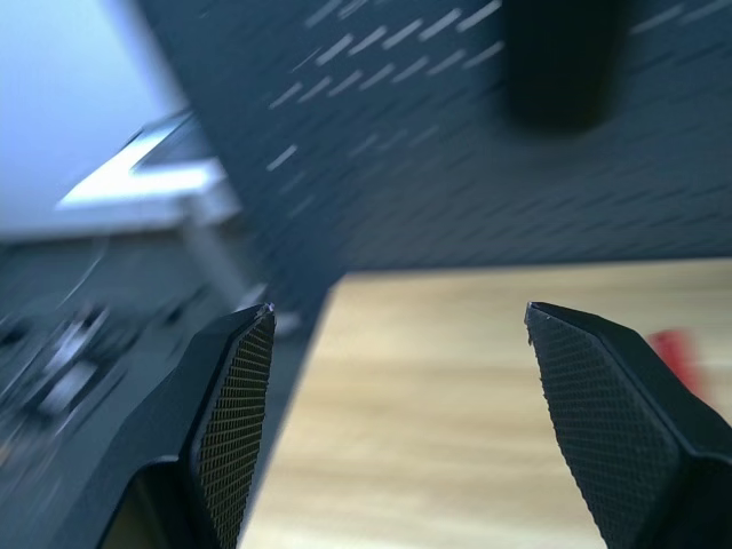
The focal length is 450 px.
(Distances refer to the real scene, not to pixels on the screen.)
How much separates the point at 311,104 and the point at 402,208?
107mm

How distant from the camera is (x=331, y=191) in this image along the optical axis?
1.220ft

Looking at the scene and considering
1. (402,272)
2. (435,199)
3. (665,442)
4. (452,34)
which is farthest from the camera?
(402,272)

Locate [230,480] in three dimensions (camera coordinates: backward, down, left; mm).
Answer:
(-71, 33, 22)

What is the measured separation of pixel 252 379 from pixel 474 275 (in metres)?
0.34

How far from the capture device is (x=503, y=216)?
351 millimetres

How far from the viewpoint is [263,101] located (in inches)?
12.84

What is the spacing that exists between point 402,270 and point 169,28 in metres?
0.26

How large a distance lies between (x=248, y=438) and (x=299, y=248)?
347 millimetres

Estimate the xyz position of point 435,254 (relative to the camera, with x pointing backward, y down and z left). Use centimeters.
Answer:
(-39.0, -1.9, -5.9)

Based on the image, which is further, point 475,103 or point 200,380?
point 475,103

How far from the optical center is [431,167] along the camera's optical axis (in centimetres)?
33.7

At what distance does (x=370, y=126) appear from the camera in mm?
325

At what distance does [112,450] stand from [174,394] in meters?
0.01

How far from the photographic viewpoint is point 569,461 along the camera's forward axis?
86 mm

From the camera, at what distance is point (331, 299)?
1.447 ft

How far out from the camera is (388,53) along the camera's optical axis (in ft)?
0.94

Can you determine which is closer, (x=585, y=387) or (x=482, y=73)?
(x=585, y=387)

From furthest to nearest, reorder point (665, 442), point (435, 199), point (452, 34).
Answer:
1. point (435, 199)
2. point (452, 34)
3. point (665, 442)

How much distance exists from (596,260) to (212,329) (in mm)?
350

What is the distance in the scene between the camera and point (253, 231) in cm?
41.6

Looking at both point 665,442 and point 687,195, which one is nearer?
point 665,442

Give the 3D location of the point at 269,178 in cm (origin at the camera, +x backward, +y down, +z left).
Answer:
(-37.5, -8.1, 8.1)
